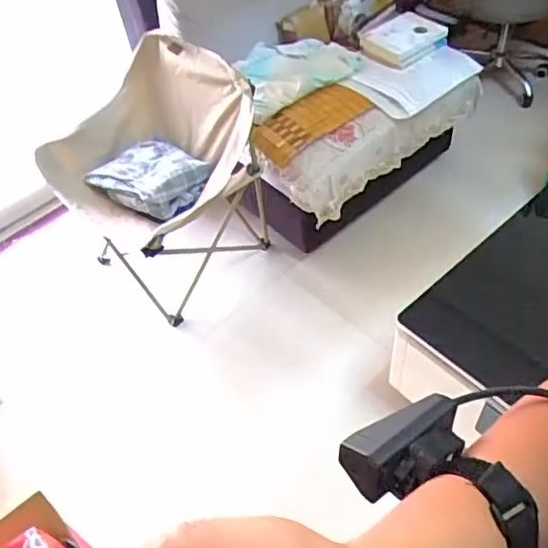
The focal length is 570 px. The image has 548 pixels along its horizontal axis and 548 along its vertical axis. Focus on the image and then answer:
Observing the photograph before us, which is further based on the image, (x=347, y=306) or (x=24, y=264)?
(x=24, y=264)

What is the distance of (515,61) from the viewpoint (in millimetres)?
2379

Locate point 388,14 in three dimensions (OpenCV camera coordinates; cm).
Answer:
(39.5, -89.2, 194.1)

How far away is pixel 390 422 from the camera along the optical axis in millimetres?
322

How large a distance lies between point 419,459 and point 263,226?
5.502 feet

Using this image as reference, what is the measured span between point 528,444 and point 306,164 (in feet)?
4.638

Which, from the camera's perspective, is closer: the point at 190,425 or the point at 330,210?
the point at 330,210

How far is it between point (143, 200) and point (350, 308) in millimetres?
768

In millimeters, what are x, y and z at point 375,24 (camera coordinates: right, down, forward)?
(343, -847, 1917)

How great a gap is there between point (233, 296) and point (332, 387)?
0.469m

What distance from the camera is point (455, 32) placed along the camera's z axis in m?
2.413

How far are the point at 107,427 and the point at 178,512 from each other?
361 millimetres

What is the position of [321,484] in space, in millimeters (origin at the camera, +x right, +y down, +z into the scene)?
(163, 721, 1945)

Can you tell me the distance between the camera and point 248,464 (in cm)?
194.6

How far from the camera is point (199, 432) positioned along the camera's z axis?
6.302ft

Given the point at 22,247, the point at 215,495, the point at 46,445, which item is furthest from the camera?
the point at 22,247

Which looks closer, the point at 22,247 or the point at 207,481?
the point at 207,481

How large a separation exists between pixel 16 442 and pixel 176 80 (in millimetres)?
1190

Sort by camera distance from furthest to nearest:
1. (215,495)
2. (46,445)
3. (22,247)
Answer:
1. (22,247)
2. (215,495)
3. (46,445)

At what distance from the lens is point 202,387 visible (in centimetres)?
191.1

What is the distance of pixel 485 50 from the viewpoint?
7.783 ft

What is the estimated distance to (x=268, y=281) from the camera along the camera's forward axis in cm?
184.2

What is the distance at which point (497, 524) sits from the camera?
26.9cm
